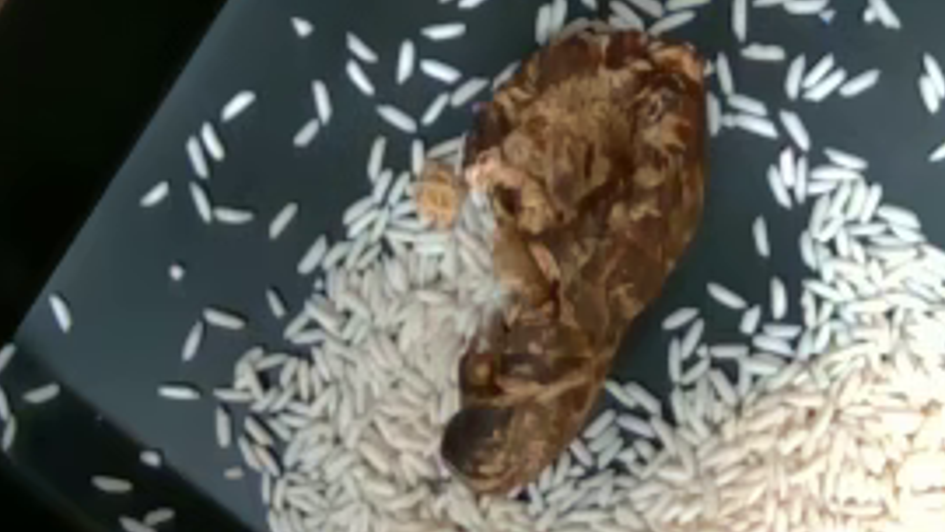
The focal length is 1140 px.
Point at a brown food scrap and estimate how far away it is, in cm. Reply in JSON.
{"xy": [586, 152], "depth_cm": 15.6}
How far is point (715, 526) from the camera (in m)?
0.181
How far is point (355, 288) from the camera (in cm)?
18.5
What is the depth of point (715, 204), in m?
0.175
